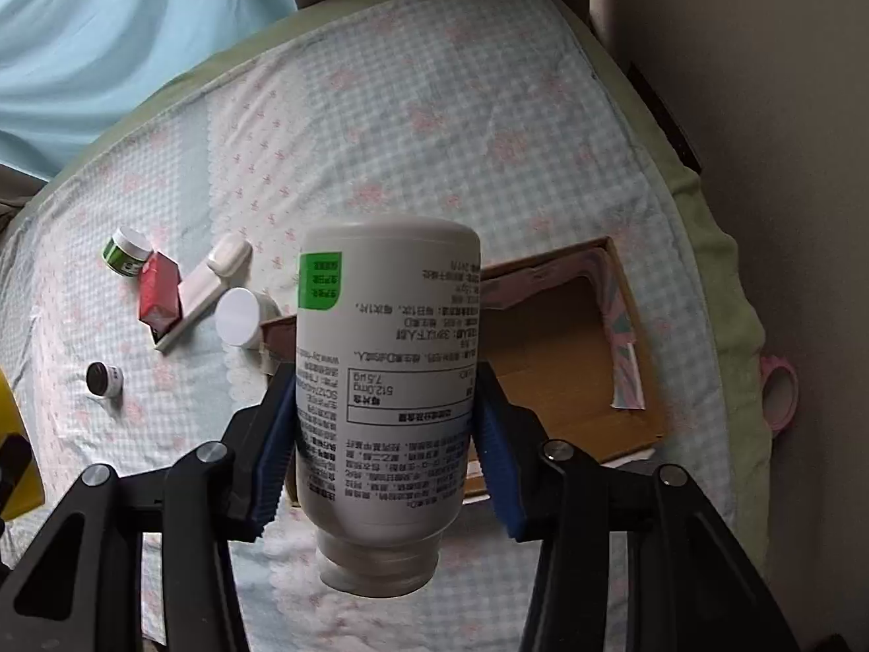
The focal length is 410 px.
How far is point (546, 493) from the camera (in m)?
0.068
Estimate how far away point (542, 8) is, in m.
0.463
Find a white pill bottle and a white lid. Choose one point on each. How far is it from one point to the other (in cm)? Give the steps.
White pill bottle: pixel (388, 288), depth ≈ 8.7 cm
White lid: pixel (367, 571), depth ≈ 8.6 cm
Offset in the image plane ≈ 7.6 cm
Depth offset = 8.7 - 8.6 = 0.1 cm
Straight-line distance = sqrt(offset in the image plane^2 + depth offset^2) = sqrt(7.6^2 + 0.1^2) = 7.6 cm
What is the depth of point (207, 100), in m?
0.612
